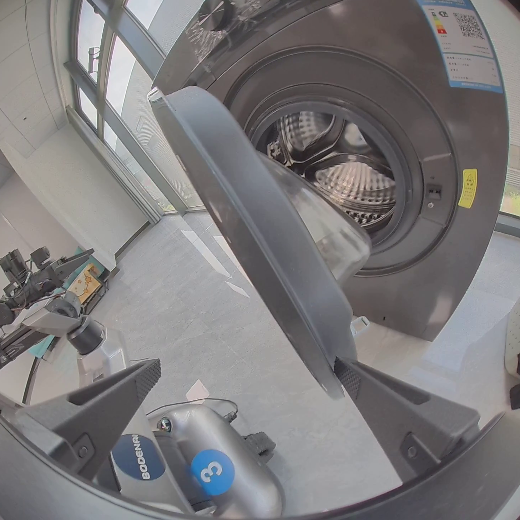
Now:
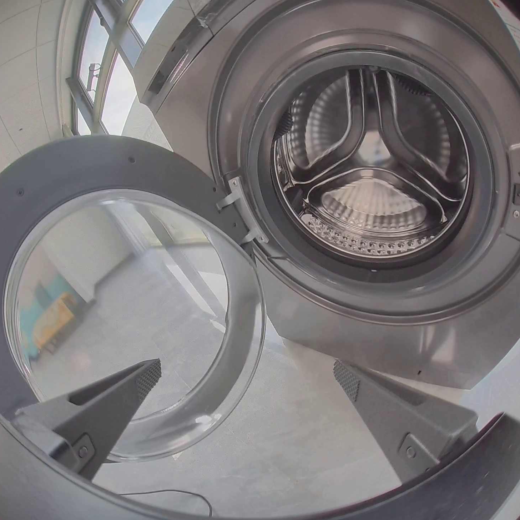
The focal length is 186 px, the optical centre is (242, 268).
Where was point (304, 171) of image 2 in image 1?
[300, 152]
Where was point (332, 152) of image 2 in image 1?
[322, 137]
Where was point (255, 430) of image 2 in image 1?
[260, 358]
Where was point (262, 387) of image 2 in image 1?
[266, 326]
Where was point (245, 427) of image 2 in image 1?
[253, 355]
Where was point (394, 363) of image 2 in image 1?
[363, 308]
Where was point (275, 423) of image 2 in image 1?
[275, 352]
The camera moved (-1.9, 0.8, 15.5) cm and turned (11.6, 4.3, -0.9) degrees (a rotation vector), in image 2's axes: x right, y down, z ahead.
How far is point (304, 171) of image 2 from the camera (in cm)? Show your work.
Same point in image 1: (300, 152)
Lens distortion: too large to triangulate
Estimated depth ≈ 49.4 cm
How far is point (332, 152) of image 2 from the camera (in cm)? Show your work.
Same point in image 1: (322, 137)
Lens distortion: too large to triangulate
Estimated depth ≈ 40.0 cm
